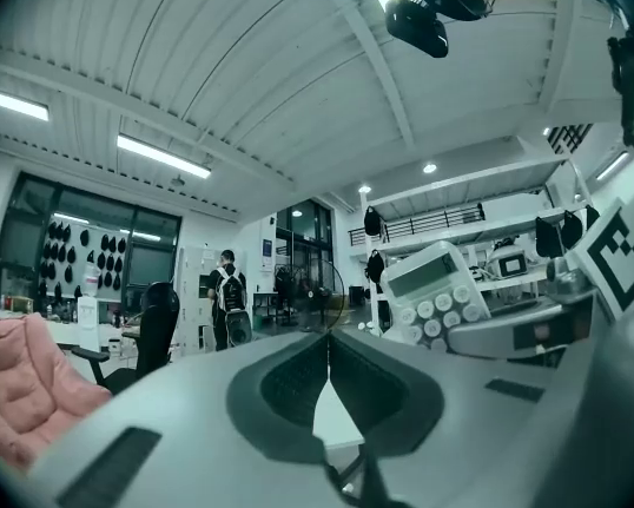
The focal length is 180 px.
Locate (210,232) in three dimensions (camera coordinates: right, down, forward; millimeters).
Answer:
(-2251, -430, 3455)

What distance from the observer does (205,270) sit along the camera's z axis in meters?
2.936

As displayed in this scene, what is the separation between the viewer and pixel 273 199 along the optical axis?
3.211 metres

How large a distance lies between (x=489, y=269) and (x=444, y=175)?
6.018m

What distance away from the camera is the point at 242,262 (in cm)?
377.3

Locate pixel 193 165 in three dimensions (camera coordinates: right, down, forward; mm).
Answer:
(-1472, -1027, 1748)

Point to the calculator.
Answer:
(431, 295)

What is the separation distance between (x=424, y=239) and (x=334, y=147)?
66.80 inches

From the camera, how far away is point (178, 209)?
3007 millimetres

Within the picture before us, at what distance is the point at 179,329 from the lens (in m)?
2.435

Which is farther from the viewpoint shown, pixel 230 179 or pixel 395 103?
pixel 230 179

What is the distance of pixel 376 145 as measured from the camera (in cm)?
205.0

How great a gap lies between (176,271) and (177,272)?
0.437ft

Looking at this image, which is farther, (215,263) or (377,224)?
(215,263)

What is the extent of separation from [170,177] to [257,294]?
9.516 feet

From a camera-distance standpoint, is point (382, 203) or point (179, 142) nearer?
point (382, 203)

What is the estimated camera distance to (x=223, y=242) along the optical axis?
11.961 feet

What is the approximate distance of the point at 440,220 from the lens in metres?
6.313
